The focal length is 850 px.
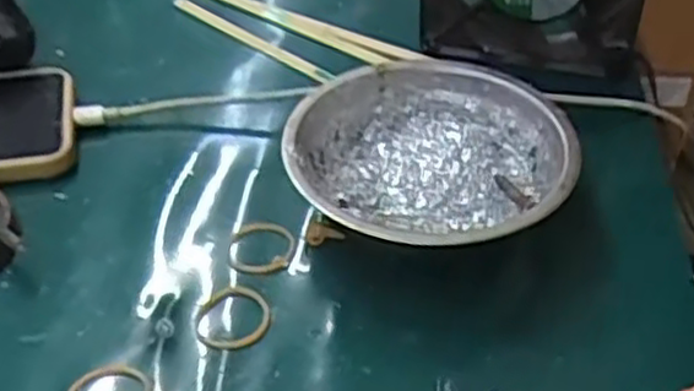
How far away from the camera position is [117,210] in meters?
0.414

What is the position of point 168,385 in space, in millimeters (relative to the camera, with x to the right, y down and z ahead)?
(-69, 74, 335)

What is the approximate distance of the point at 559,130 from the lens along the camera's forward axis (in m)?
0.384

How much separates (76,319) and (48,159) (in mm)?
100

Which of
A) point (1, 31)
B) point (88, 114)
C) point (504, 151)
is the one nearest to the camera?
point (504, 151)

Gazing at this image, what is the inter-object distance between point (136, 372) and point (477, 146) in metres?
0.180

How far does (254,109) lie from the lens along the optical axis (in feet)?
1.525

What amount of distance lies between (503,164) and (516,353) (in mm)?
100

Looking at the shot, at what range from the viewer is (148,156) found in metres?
0.446

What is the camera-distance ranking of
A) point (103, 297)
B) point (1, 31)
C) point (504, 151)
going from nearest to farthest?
1. point (103, 297)
2. point (504, 151)
3. point (1, 31)

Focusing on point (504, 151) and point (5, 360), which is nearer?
point (5, 360)

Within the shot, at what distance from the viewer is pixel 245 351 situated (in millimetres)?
344

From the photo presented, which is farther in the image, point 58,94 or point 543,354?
point 58,94

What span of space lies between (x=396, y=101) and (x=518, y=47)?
103 mm

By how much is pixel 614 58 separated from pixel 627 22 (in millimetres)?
20

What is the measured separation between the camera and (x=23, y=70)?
0.491 metres

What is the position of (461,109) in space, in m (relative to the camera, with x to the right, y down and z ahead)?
(0.058, -0.043, 0.425)

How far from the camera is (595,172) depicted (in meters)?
0.401

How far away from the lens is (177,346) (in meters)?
0.348

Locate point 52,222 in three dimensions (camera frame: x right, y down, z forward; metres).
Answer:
(-0.134, 0.013, 0.405)

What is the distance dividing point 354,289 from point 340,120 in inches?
3.68

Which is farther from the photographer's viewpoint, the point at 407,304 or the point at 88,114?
the point at 88,114

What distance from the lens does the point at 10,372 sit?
13.38 inches
